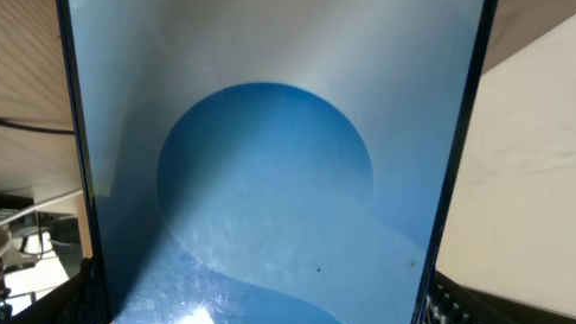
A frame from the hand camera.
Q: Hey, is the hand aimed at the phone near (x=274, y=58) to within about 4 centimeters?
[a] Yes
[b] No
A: b
